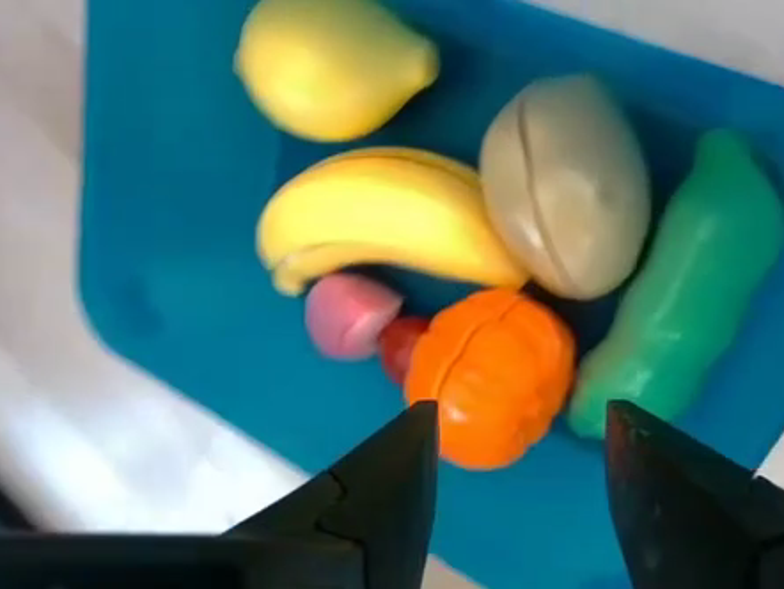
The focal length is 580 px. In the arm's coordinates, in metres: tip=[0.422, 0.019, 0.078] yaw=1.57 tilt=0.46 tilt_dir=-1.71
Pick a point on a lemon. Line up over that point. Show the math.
Lemon: pixel (334, 66)
Spot straight below the gripper: (591, 352)
Error right in the image ≈ -0.069 m
Error up in the image ≈ 0.072 m
Image right, in the arm's axes = (cos(yaw), sin(yaw)) = (cos(1.57), sin(1.57)) = (0.001, 1.000)
Image up, in the arm's axes = (-sin(yaw), cos(yaw)) = (-1.000, 0.001)
Move = error right * image right + error up * image up = -0.069 * (0.001, 1.000) + 0.072 * (-1.000, 0.001) = (-0.072, -0.069) m
Goal = tip + move = (0.422, 0.019) + (-0.072, -0.069) = (0.350, -0.050) m
Distance to move = sqrt((-0.072)^2 + (-0.069)^2) = 0.100 m
Lined up before moving (within 0.02 m)? 0.100 >= 0.02, so no
